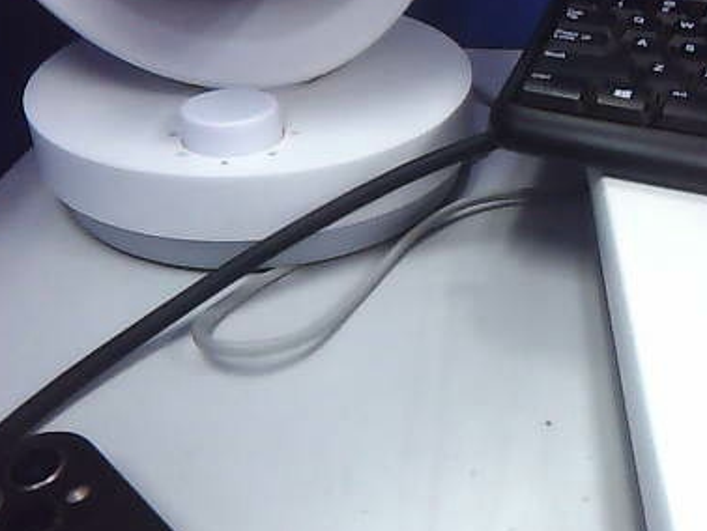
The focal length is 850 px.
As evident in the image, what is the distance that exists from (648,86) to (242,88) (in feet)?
0.551

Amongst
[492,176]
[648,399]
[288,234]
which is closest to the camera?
[648,399]

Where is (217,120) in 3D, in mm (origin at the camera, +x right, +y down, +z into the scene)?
(-51, -55, 332)

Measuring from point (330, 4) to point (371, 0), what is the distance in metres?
0.018

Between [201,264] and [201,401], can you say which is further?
[201,264]

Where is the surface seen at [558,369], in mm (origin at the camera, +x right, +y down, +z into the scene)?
(69, 35, 280)

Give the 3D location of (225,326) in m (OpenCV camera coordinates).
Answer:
(-0.046, 0.022, 0.312)

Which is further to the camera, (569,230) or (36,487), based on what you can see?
(569,230)

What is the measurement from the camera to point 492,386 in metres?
0.275

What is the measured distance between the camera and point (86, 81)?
38.6cm

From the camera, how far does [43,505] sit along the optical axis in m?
0.217

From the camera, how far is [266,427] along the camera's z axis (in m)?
0.264

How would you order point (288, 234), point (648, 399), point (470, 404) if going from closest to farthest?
point (648, 399) → point (470, 404) → point (288, 234)

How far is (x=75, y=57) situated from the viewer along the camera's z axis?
1.337ft

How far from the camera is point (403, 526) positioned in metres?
0.229

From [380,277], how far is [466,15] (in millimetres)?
272

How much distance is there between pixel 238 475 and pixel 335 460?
28 mm

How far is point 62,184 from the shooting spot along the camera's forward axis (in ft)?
1.163

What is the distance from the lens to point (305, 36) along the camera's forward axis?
0.368 meters

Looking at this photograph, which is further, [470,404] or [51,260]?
[51,260]

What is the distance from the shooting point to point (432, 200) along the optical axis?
0.359m

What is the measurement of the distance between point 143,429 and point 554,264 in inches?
6.52

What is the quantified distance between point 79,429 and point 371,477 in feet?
0.304
